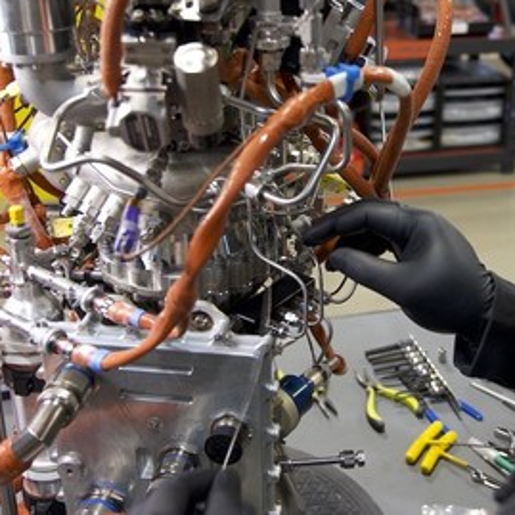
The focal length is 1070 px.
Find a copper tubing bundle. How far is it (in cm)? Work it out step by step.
Pixel: (221, 213)
Edges: (113, 366), (366, 67)
Apparent size = sqrt((366 - 113)^2 + (366 - 67)^2) = 392 px
Physical size ≈ 30.1 cm
Depth = focal length * physical size / apparent size = 1070 * 30.1 / 392 = 82.2 cm
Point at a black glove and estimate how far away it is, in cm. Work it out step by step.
Pixel: (418, 265)
Edges: (326, 215), (489, 311)
Apparent size = sqrt((489 - 326)^2 + (311 - 215)^2) = 189 px
Physical size ≈ 17.7 cm
Depth = focal length * physical size / apparent size = 1070 * 17.7 / 189 = 100.2 cm
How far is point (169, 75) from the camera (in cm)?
85.2
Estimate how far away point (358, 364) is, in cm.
134.2
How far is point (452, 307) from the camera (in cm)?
99.8
